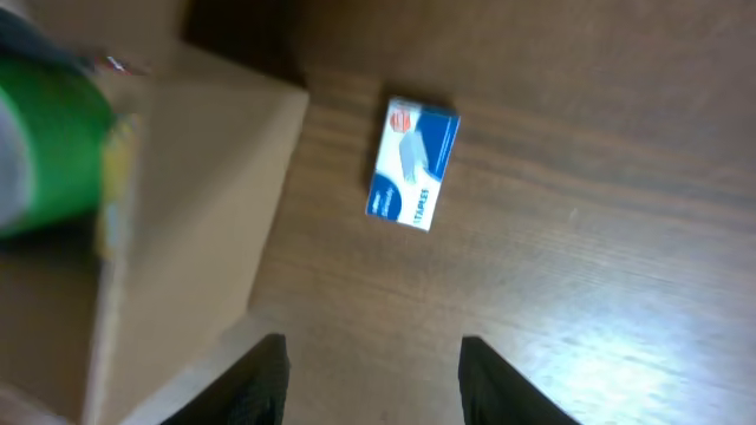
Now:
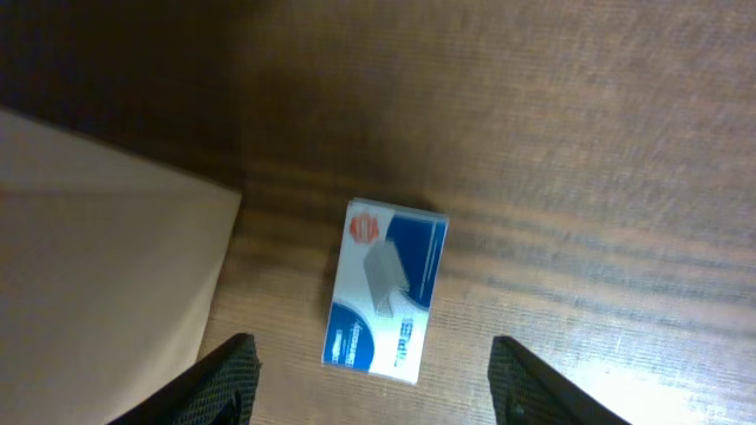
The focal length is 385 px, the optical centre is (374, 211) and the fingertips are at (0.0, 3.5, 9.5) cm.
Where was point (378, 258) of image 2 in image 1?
[408, 143]
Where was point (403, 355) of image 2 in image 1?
[421, 212]
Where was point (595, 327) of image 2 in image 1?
[560, 204]
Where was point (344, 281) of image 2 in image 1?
[383, 158]
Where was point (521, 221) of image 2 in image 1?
[515, 123]
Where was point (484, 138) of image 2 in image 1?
[493, 60]
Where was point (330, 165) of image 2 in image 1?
[376, 71]
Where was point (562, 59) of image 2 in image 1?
out of view
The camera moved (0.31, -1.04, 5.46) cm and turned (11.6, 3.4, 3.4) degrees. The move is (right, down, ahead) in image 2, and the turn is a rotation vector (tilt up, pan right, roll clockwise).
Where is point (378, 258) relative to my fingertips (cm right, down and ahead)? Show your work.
In image 1: (408, 143)
Lens distortion: small
With the camera's turn undone = (408, 143) rotated by (-11.6, -3.4, -3.4) degrees = (383, 221)
Disparity in y = 221 - 258 = -37 px
Pixels from centre = 221 - 211 = 10 px
Depth = (focal length × move down - pixels from centre × move ahead) / disparity = (385 × (-1.04) - 10 × 5.46) / (-37) = (-400.4 - 54.6) / (-37) = -455 / (-37) = 12.3 cm
Right of the camera = (x - centre x) × depth / focal length = (378 - 374) × 12.3 / 385 = 0.1 cm
Down from the camera = (y - centre y) × depth / focal length = (258 - 211) × 12.3 / 385 = 1.5 cm
Offset = (right, down, depth) - fingertips = (0.1, 1.5, 12.3) - (0.0, 3.5, 9.5) = (0.1, -2.0, 2.8) cm
Would the fingertips close on that exact spot? no
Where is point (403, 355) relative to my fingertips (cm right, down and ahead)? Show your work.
In image 1: (421, 212)
Lens distortion: small
With the camera's turn undone = (421, 212) rotated by (-11.6, -3.4, -3.4) degrees = (401, 289)
Disparity in y = 289 - 355 = -66 px
Pixels from centre = 289 - 211 = 78 px
Depth = (focal length × move down - pixels from centre × move ahead) / disparity = (385 × (-1.04) - 78 × 5.46) / (-66) = (-400.4 - 425.88) / (-66) = -826.28 / (-66) = 12.5 cm
Right of the camera = (x - centre x) × depth / focal length = (403 - 374) × 12.5 / 385 = 0.9 cm
Down from the camera = (y - centre y) × depth / focal length = (355 - 211) × 12.5 / 385 = 4.7 cm
Offset = (right, down, depth) - fingertips = (0.9, 4.7, 12.5) - (0.0, 3.5, 9.5) = (0.9, 1.2, 3.0) cm
Would the fingertips close on that exact spot? no
